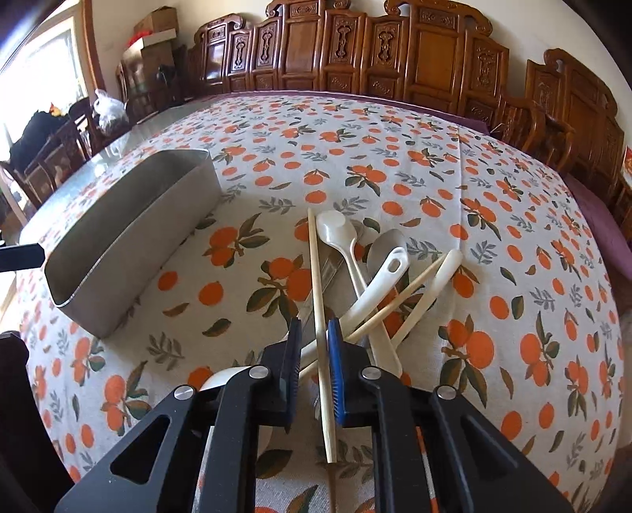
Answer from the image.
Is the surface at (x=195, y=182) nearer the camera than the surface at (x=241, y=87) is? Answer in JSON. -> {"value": true}
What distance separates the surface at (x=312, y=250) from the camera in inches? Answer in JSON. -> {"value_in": 7.1}
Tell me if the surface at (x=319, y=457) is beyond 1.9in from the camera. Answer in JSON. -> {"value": true}
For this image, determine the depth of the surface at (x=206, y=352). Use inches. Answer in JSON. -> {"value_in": 5.6}
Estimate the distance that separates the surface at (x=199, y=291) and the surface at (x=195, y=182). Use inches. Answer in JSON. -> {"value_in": 4.0}
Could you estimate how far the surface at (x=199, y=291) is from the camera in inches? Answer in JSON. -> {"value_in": 6.7}
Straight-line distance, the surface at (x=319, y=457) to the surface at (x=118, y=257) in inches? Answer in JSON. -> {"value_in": 7.5}
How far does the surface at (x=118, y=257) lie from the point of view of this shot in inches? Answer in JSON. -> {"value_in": 5.5}
